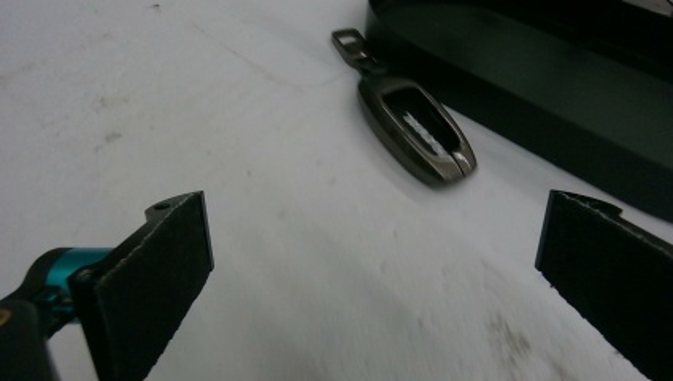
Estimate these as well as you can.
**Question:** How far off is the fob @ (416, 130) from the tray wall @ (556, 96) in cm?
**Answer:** 12 cm

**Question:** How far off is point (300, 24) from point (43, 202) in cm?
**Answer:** 20 cm

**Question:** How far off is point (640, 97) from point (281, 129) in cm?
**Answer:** 24 cm

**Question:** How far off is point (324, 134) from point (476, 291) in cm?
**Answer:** 11 cm

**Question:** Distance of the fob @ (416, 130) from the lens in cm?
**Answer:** 18 cm

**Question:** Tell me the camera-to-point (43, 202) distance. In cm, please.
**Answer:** 17 cm

